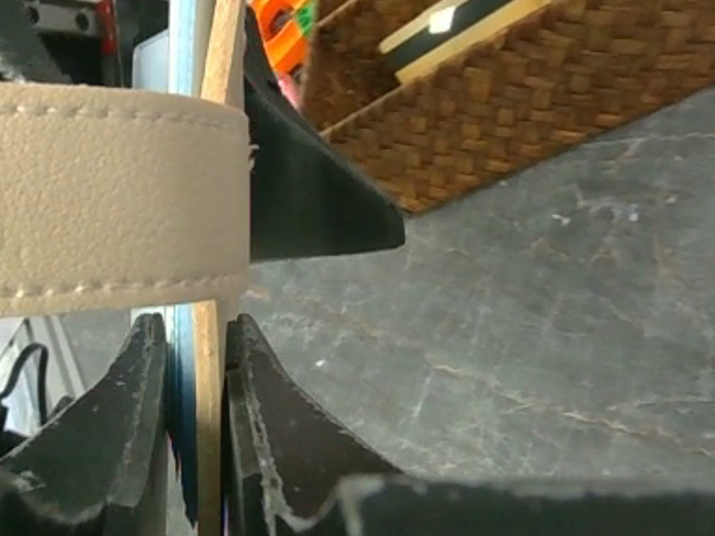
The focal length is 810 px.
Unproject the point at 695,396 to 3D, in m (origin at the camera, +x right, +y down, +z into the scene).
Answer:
(0.113, 0.044, 0.303)

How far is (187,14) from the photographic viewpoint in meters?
0.10

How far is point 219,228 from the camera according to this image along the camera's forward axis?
93 mm

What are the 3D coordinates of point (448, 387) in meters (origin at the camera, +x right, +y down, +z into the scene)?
(0.039, 0.054, 0.380)

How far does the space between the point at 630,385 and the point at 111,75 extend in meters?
0.22

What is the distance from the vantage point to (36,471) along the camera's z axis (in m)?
0.07

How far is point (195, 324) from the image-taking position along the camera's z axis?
0.361 feet

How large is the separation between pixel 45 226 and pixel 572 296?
0.995 feet

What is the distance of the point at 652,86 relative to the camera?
0.35 m

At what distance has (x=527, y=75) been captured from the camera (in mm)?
354

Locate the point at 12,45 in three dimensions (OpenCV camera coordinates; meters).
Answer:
(-0.088, -0.057, 0.192)

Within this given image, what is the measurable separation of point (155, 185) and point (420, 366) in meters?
0.32

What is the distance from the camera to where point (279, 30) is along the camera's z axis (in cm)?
65.7

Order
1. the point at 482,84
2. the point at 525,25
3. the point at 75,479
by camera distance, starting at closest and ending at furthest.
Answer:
the point at 75,479 → the point at 525,25 → the point at 482,84

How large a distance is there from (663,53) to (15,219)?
12.28 inches

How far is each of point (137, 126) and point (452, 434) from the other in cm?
30.2

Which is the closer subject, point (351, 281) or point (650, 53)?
point (650, 53)

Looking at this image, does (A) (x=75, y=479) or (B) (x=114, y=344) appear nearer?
(A) (x=75, y=479)

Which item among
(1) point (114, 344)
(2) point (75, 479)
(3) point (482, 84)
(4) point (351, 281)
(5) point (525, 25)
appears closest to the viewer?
(2) point (75, 479)

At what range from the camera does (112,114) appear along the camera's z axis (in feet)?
0.27

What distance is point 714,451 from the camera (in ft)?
0.95

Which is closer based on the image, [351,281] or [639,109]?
[639,109]

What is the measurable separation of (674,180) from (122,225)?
306mm
